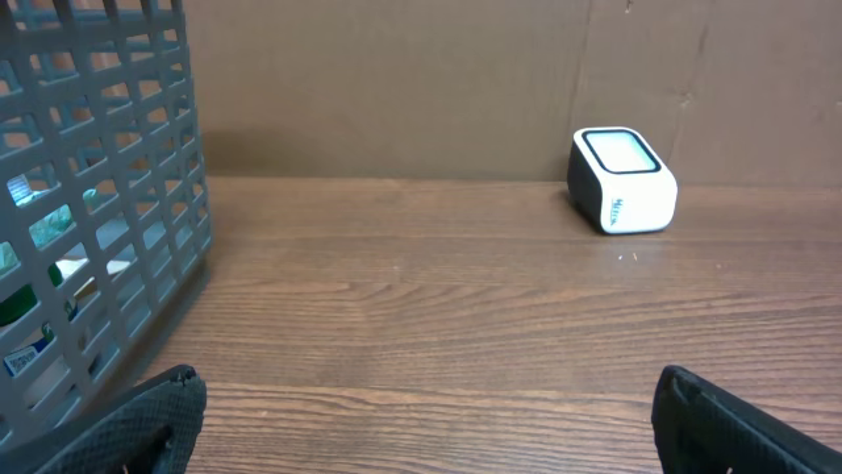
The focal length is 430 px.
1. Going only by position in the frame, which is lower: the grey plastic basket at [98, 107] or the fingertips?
The fingertips.
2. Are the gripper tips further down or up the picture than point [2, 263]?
Down.
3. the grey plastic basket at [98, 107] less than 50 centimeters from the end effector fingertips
Yes.
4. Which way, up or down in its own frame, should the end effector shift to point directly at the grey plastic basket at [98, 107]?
Up.
